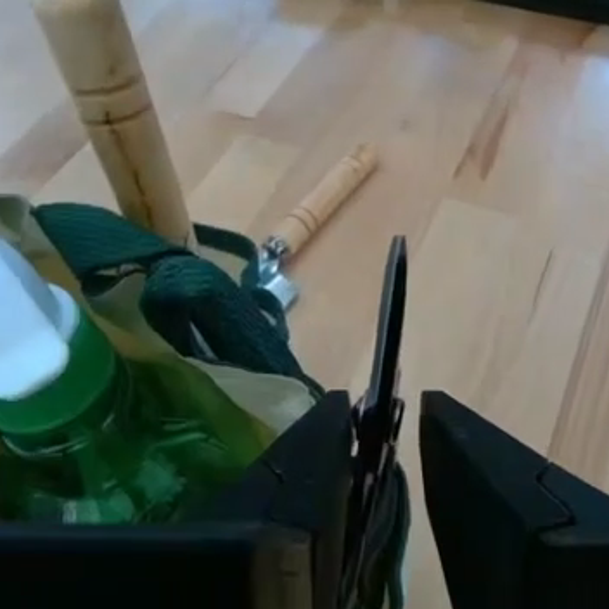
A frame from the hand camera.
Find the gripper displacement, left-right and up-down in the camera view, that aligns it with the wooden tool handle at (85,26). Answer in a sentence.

To point right at the wooden tool handle at (85,26), I need to shift 6.1 centimeters to the left and 7.3 centimeters up.

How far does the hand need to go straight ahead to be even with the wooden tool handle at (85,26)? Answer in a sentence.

The forward offset of the wooden tool handle at (85,26) from the gripper's fingertips along the gripper's pointing direction is 3.2 centimeters.

